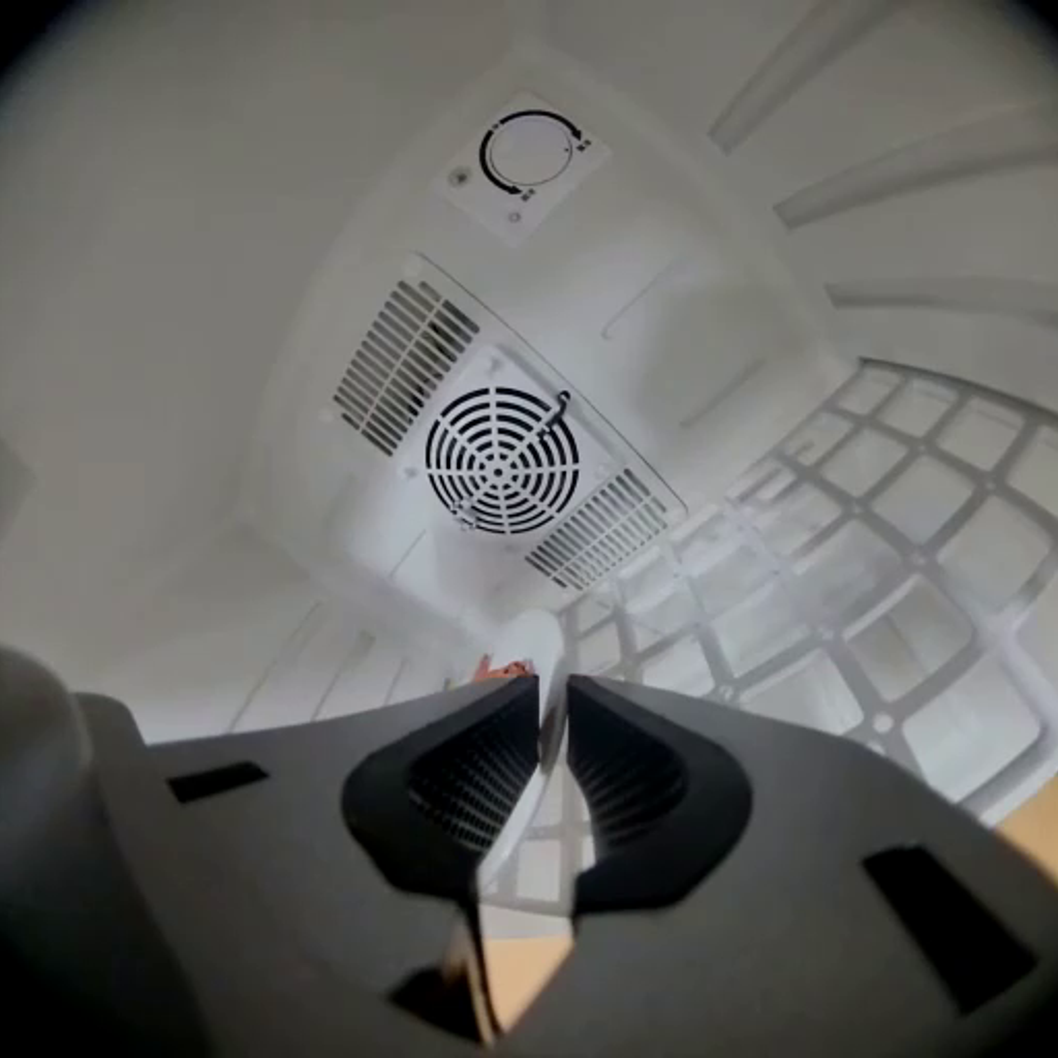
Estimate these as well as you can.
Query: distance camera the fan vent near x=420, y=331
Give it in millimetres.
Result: Approx. 127 millimetres
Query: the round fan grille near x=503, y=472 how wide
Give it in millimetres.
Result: Approx. 77 millimetres
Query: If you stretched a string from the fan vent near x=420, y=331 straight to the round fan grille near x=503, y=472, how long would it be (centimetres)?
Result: Approx. 7.9 centimetres
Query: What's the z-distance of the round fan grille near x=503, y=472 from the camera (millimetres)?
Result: Approx. 151 millimetres
